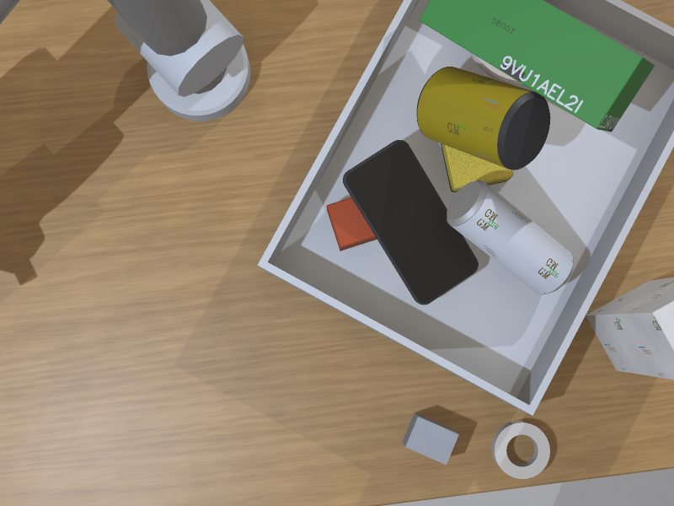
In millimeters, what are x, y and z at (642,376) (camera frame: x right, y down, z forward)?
(316, 128, 996)

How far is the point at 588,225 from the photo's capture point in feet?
3.30

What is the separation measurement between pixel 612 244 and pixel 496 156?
157mm

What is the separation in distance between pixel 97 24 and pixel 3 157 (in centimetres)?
17.1

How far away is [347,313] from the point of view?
3.037 ft

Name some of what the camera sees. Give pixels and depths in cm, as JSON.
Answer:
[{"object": "can", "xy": [510, 237], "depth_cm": 92.2}]

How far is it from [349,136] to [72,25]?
12.49 inches

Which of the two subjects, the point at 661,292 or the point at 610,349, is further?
the point at 610,349

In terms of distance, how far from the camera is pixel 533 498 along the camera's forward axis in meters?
1.68

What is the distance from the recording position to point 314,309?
3.283 feet

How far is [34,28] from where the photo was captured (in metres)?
1.02

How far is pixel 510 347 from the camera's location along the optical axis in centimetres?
99.5

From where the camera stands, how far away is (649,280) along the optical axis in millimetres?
1004

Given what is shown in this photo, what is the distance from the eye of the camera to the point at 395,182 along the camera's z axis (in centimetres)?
94.9

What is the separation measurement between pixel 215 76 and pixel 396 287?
284mm

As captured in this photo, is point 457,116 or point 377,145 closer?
point 457,116

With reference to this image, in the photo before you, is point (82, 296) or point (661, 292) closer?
point (661, 292)

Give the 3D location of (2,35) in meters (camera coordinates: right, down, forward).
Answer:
(-0.355, -0.230, 1.022)
